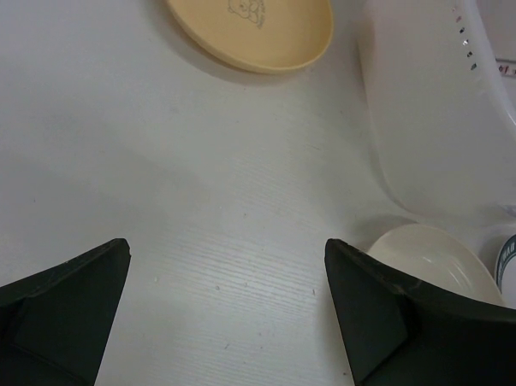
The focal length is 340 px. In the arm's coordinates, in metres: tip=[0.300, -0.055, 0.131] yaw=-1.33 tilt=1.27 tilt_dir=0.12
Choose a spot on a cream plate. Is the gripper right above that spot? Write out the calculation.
Cream plate: at (422, 251)
Where the gripper would land: (181, 284)
Error right in the image ≈ 0.251 m
Error up in the image ≈ 0.043 m
Image right, in the arm's axes = (cos(yaw), sin(yaw)) = (cos(-1.33), sin(-1.33)) = (0.238, -0.971)
Image up, in the arm's axes = (-sin(yaw), cos(yaw)) = (0.971, 0.238)
Move = error right × image right + error up × image up = 0.251 × (0.238, -0.971) + 0.043 × (0.971, 0.238) = (0.101, -0.233) m
New position = tip + move = (0.300, -0.055) + (0.101, -0.233) = (0.401, -0.288) m
Length of the move = √(0.101² + (-0.233)²) = 0.254 m
Lined up (within 0.02 m)? 0.254 ≥ 0.02, so no
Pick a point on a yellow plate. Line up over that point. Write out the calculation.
Yellow plate: at (262, 36)
Where the gripper would land: (181, 284)
Error right in the image ≈ 0.070 m
Error up in the image ≈ 0.268 m
Image right, in the arm's axes = (cos(yaw), sin(yaw)) = (cos(-1.33), sin(-1.33)) = (0.238, -0.971)
Image up, in the arm's axes = (-sin(yaw), cos(yaw)) = (0.971, 0.238)
Move = error right × image right + error up × image up = 0.070 × (0.238, -0.971) + 0.268 × (0.971, 0.238) = (0.277, -0.004) m
New position = tip + move = (0.300, -0.055) + (0.277, -0.004) = (0.577, -0.059) m
Length of the move = √(0.277² + (-0.004)²) = 0.277 m
Lined up to begin with (within 0.02 m)? 0.277 ≥ 0.02, so no
